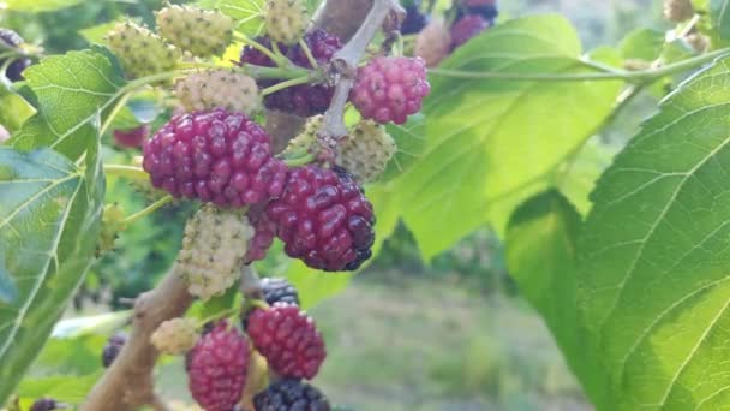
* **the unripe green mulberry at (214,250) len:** 0.015 metres
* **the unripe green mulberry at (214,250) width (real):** 0.010 metres
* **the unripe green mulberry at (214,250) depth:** 0.222 metres
